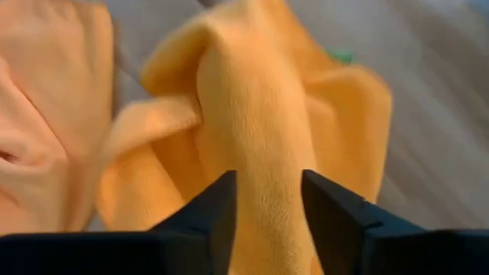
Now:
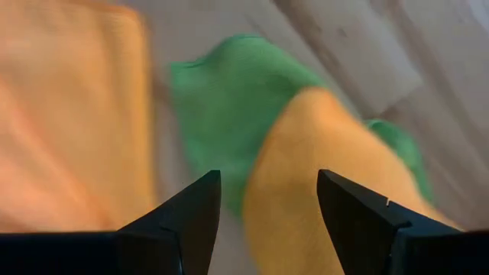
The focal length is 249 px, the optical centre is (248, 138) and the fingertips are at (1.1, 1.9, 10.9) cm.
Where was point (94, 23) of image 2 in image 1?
[75, 13]
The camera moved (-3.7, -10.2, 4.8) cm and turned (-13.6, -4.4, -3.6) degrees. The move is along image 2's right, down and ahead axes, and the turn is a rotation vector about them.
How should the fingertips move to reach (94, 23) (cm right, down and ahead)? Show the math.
Same point in image 1: (75, 13)
Lens distortion: small
Without the rotation = (75, 13) rotated by (13.6, 4.4, 3.6) degrees = (87, -75)
Shift in y = -75 - 23 = -98 px
Pixels from centre = -75 - 138 = -213 px
Depth = (focal length * move down - pixels from centre * move ahead) / shift = (249 * (-10.2) - (-213) * 4.8) / (-98) = (-2539.8 - (-1022.4)) / (-98) = -1517.4 / (-98) = 15.5 cm
Right of the camera ≈ -9.7 cm
Down from the camera ≈ -7.3 cm
Offset = (right, down, depth) - fingertips = (-9.7, -7.3, 15.5) - (1.1, 1.9, 10.9) = (-10.8, -9.2, 4.6) cm
Would closing now pinch that exact spot? no
